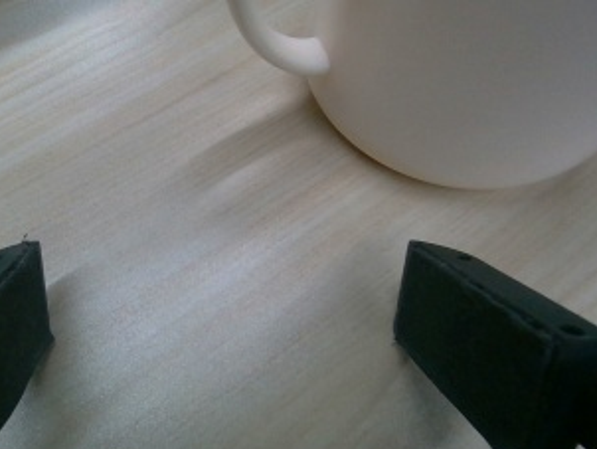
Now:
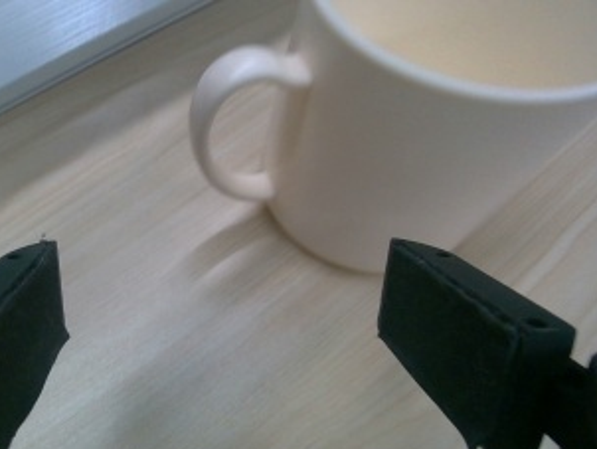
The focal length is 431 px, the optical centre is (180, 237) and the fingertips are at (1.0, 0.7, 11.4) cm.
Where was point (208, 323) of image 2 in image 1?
[222, 249]
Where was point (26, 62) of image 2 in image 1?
out of view
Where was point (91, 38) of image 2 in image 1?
out of view
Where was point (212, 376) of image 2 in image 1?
[225, 323]
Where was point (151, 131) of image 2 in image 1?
[152, 2]
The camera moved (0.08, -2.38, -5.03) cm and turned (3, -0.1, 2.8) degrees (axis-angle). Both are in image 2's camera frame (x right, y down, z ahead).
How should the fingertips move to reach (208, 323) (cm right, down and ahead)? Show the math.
Match in image 1: (222, 249)
Lens distortion: small
Without the rotation = (222, 249) rotated by (-3, 0.1, -2.8) degrees = (224, 270)
Parallax in y = 270 − 323 = -53 px
Pixels from centre = 270 − 237 = 33 px
Depth = (focal length × move down − pixels from centre × move ahead) / parallax = (431 × (-2.38) − 33 × (-5.03)) / (-53) = (-1025.78 − (-165.99)) / (-53) = -859.79 / (-53) = 16.2 cm
Right of the camera = (x − centre x) × depth / focal length = (208 − 180) × 16.2 / 431 = 1.1 cm
Down from the camera = (y − centre y) × depth / focal length = (323 − 237) × 16.2 / 431 = 3.2 cm
Offset = (right, down, depth) − fingertips = (1.1, 3.2, 16.2) − (1.0, 0.7, 11.4) = (0.1, 2.5, 4.8) cm
Would closing now pinch that exact spot? no
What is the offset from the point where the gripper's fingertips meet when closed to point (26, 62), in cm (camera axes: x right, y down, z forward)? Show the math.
Match in image 1: out of view, so can't triangulate
Estimated depth ≈ 20.5 cm
Right of the camera = (x − centre x) × depth / focal length = (26 − 180) × 20.5 / 431 = -7.3 cm
Down from the camera = (y − centre y) × depth / focal length = (62 − 237) × 20.5 / 431 = -8.3 cm
Offset = (right, down, depth) − fingertips = (-7.3, -8.3, 20.5) − (1.0, 0.7, 11.4) = (-8.3, -9.0, 9.1) cm
Would closing now pinch that exact spot? no
